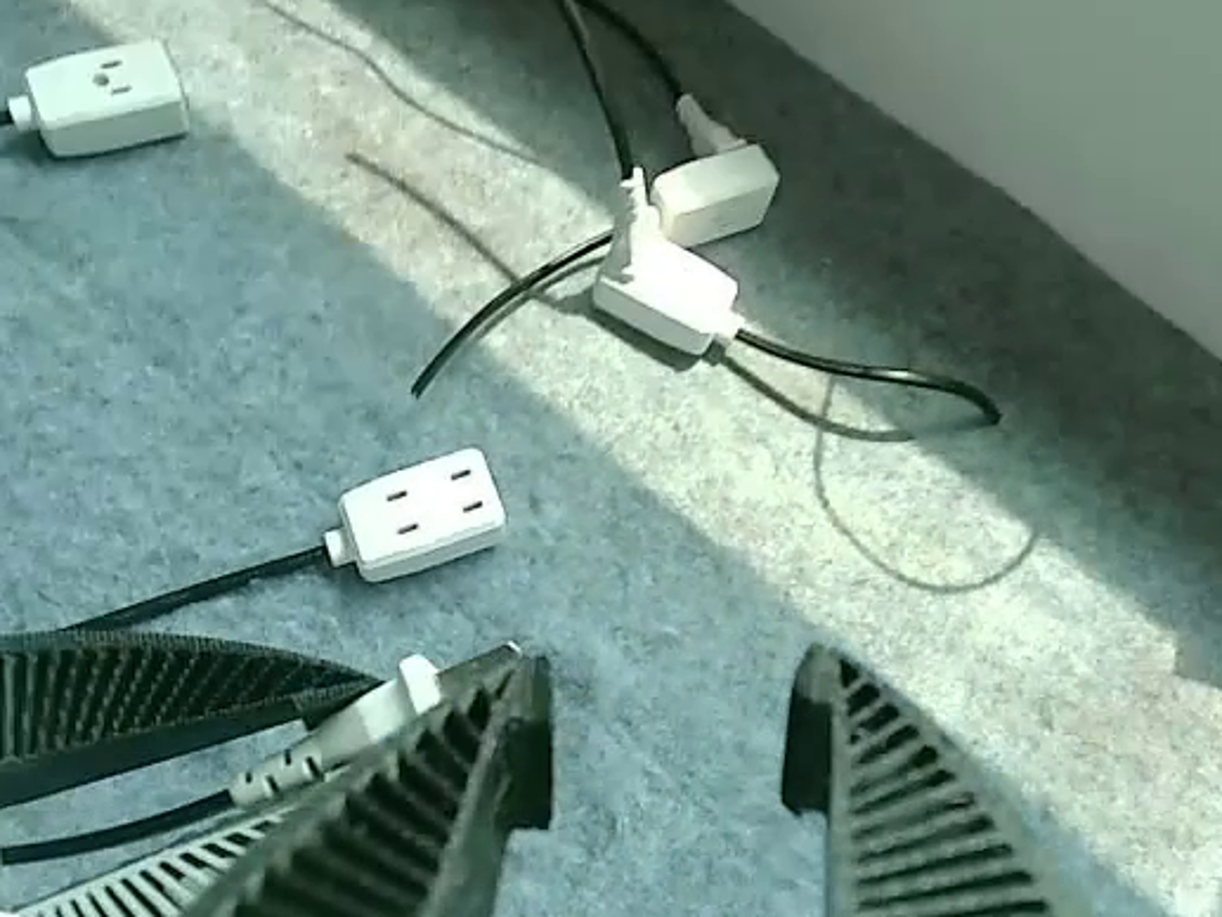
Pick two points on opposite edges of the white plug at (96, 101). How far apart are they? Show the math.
Real size: about 3.4 cm
Opposite edges: (86, 53), (107, 150)
Size in pixels = sqrt((107 - 86)^2 + (150 - 53)^2) = 99 px
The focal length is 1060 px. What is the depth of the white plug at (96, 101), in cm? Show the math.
Depth = focal length * real size / size in pixels = 1060 * 3.4 / 99 = 36.4 cm
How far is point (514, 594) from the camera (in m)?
0.357
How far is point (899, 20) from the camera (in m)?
0.431
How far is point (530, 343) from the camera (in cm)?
39.5
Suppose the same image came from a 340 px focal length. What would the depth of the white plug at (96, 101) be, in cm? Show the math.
Depth = focal length * real size / size in pixels = 340 * 3.4 / 99 = 11.7 cm
